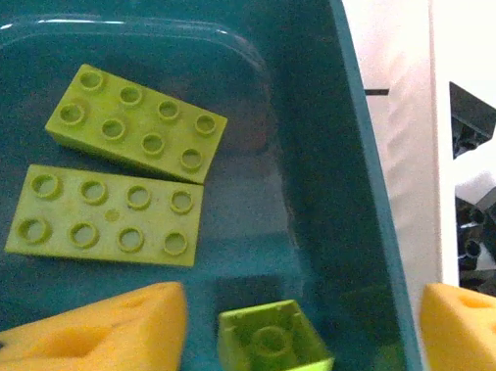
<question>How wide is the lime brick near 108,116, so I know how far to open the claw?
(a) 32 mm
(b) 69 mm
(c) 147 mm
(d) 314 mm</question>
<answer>(a) 32 mm</answer>
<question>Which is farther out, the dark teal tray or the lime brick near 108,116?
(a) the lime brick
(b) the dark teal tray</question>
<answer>(b) the dark teal tray</answer>
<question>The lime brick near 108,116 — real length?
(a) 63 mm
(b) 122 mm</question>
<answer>(a) 63 mm</answer>
